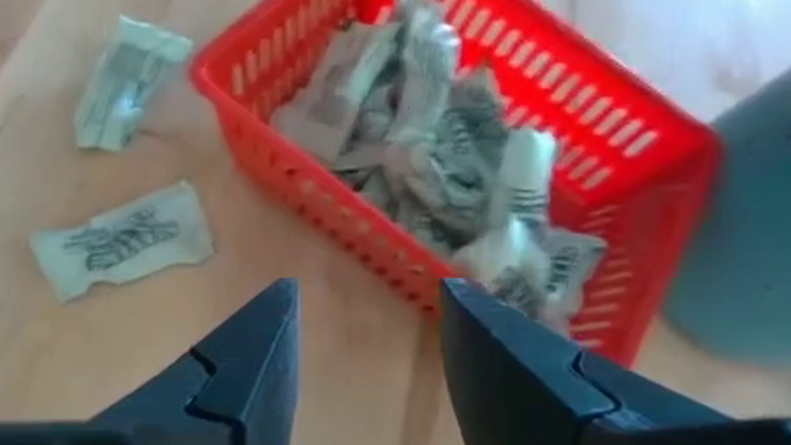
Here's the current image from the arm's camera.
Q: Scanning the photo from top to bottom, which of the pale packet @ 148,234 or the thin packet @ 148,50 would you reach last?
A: the pale packet
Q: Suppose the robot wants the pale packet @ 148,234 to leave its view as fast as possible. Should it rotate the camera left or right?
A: right
